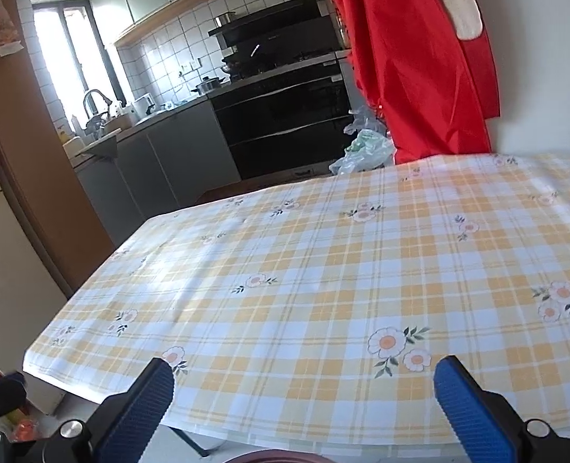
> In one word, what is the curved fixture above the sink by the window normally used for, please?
Washing
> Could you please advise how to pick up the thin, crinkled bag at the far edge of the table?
Pinch it gently and lift slowly.
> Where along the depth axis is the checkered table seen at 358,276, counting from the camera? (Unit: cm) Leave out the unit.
40.8
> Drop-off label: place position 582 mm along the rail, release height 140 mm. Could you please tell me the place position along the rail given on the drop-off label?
The place position along the rail is 582 mm.
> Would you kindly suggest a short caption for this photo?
Bright kitchen with a floral checkered tablecloth
